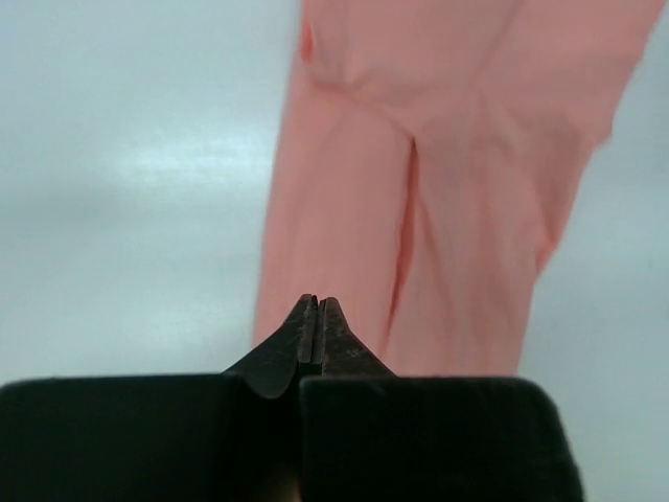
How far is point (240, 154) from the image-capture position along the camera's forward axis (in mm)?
278

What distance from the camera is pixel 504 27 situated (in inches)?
9.94

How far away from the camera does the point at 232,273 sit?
29.6cm

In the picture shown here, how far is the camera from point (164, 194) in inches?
11.18

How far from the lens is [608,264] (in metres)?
0.30

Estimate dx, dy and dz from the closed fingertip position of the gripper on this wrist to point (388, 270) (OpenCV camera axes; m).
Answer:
(0.042, -0.007, 0.141)

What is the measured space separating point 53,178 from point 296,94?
17.9cm

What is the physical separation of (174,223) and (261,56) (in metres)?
0.13

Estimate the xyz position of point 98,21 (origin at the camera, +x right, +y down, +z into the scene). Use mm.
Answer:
(-154, -152, 262)

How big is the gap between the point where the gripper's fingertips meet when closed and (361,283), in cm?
14.5

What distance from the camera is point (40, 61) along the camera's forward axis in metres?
0.27

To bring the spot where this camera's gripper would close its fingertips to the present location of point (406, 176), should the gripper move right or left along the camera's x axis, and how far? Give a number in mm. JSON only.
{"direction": "right", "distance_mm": 52}

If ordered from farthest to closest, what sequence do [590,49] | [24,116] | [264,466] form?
[24,116], [590,49], [264,466]

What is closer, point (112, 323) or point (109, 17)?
point (109, 17)

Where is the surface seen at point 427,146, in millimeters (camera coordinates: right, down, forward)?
(60, -74, 274)

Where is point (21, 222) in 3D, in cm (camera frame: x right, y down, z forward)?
(-22.4, -2.5, 28.7)

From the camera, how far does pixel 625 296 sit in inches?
12.05

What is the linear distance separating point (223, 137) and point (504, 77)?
0.19m

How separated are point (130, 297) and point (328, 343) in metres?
0.25

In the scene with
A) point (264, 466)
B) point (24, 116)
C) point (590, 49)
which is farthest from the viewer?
point (24, 116)

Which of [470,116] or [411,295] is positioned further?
[411,295]

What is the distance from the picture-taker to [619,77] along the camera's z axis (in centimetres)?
26.0

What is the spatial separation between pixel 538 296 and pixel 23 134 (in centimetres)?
38.3

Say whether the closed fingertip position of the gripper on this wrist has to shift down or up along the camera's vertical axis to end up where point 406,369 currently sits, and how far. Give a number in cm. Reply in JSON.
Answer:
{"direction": "down", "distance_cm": 6.8}

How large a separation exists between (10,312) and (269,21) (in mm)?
278

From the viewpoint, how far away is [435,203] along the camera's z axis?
0.928 ft
